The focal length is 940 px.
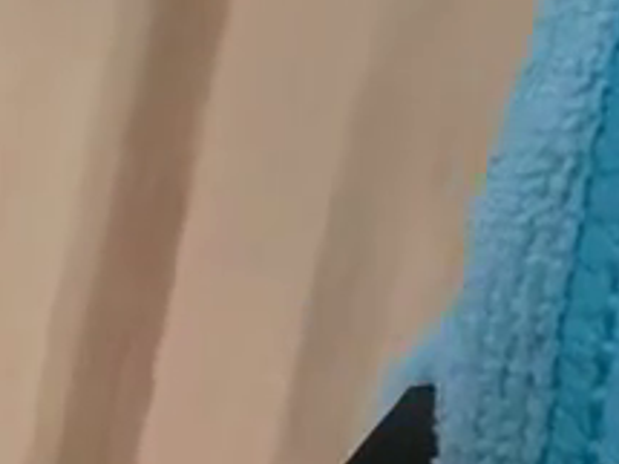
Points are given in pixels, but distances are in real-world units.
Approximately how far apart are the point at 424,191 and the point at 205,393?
83mm

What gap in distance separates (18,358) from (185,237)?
0.077 meters

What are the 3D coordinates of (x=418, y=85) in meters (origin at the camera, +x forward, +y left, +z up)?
(0.213, -0.025, 0.033)

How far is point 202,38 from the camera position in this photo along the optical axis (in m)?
0.248

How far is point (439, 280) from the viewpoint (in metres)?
0.210

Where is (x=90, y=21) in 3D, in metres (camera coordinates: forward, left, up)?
(0.271, 0.062, 0.060)

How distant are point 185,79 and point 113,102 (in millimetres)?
26

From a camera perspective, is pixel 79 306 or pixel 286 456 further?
pixel 79 306

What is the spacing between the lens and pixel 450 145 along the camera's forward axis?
209 mm

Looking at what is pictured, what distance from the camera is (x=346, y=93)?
0.224 metres

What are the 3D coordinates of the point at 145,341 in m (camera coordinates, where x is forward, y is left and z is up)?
(0.260, 0.045, -0.030)

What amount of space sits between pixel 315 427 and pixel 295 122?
0.075 meters

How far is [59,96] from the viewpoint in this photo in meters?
0.278

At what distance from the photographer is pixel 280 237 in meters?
0.234

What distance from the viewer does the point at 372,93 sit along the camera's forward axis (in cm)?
22.0

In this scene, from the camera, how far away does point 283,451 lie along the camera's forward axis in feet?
0.766

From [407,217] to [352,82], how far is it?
35 mm

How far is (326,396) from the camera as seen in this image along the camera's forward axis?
22.6 cm

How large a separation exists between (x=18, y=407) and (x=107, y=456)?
0.039 meters
